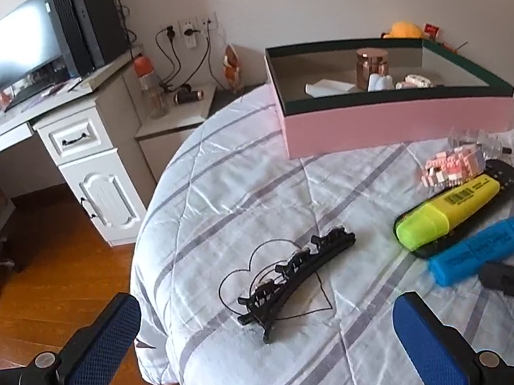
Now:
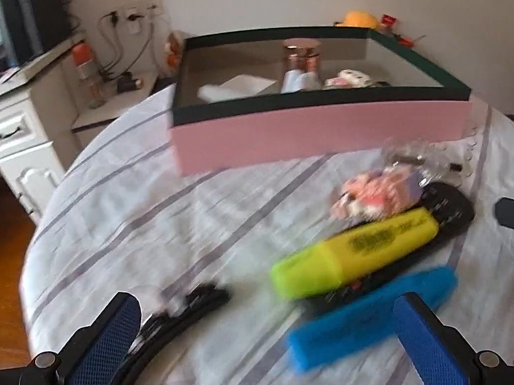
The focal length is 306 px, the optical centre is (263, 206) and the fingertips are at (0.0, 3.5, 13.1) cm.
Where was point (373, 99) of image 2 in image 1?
[439, 96]
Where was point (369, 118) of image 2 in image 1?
[437, 112]
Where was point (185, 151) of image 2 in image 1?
[293, 138]
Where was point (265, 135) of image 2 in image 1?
[356, 126]
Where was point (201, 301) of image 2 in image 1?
[333, 243]
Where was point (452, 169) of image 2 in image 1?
[504, 152]
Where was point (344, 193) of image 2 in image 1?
[429, 167]
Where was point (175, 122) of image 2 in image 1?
[285, 113]
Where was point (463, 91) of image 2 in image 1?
[507, 89]
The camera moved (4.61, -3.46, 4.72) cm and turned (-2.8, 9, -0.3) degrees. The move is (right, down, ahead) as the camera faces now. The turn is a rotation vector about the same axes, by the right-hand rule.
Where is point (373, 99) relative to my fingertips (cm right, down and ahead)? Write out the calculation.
Match in image 1: (439, 96)
Lens distortion: too large to triangulate
Depth ≈ 22.3 cm
Right of the camera ≈ 8.8 cm
Down from the camera ≈ -8.6 cm
Offset = (right, down, depth) - fingertips = (8.8, -8.6, 22.3) - (0.0, 3.5, 13.1) = (8.8, -12.1, 9.2) cm
If I closed now, would that point be between the fingertips? no
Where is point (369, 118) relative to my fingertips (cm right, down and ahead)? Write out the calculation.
Match in image 1: (437, 112)
Lens distortion: too large to triangulate
Depth ≈ 23.3 cm
Right of the camera ≈ 8.7 cm
Down from the camera ≈ -7.3 cm
Offset = (right, down, depth) - fingertips = (8.7, -7.3, 23.3) - (0.0, 3.5, 13.1) = (8.7, -10.8, 10.2) cm
If I closed now, would that point be between the fingertips? no
